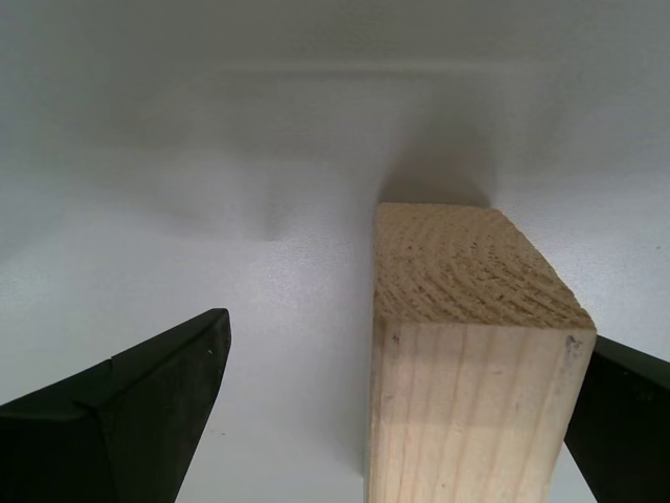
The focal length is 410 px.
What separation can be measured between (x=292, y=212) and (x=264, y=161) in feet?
0.057

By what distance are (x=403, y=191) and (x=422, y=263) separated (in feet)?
0.139

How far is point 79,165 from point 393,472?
12.3 centimetres

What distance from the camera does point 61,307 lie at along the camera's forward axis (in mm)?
148

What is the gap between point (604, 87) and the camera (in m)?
0.106

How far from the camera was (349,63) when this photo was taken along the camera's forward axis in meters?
0.107

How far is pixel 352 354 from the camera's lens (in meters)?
0.150

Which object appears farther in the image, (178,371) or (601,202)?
(601,202)

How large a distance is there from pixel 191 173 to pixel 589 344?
4.35 inches

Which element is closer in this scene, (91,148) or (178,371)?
(178,371)

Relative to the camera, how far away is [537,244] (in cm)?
12.7

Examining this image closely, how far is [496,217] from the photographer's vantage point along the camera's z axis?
111mm

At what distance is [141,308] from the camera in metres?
0.146

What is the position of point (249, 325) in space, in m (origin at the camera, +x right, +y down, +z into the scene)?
(-0.033, 0.026, 0.147)

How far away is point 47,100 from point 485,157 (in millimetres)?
127

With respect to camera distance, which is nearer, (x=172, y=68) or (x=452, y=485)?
(x=452, y=485)

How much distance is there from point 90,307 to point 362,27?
132 millimetres

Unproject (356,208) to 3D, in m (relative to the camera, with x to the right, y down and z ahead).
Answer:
(0.005, -0.014, 0.125)

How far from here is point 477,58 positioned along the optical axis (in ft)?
0.345

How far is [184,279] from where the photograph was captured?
0.458 ft

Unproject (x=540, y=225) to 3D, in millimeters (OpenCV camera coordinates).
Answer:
(61, -9, 124)
